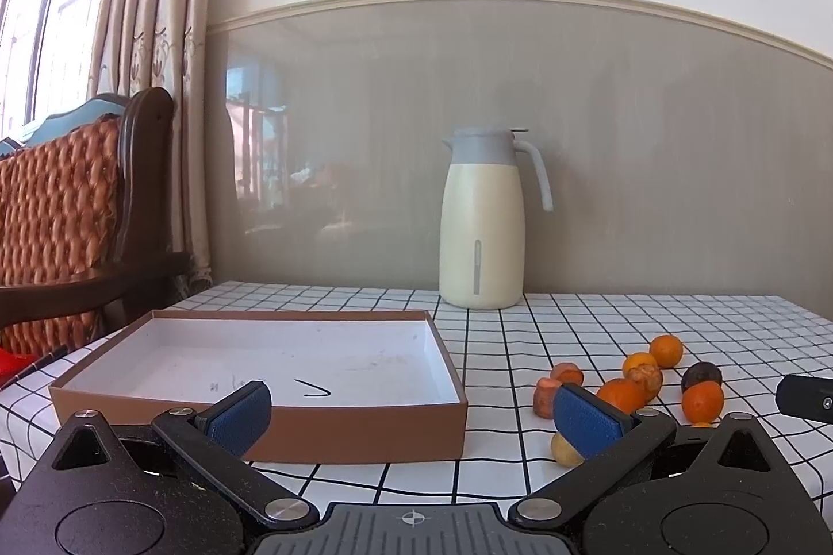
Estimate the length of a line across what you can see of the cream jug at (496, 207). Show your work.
Physical size ≈ 26.6 cm
Edges: (494, 308), (498, 128)
Size in the image = √((498 - 494)² + (308 - 128)²) = 180 px
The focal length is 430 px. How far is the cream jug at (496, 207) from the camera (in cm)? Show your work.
Depth = focal length · physical size / size in the image = 430 · 26.6 / 180 = 63.5 cm
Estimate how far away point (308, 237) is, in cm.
80.2
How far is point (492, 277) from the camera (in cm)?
62.1
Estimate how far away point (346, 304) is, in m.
0.664
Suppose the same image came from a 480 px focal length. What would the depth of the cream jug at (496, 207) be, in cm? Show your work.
Depth = focal length · physical size / size in the image = 480 · 26.6 / 180 = 70.9 cm
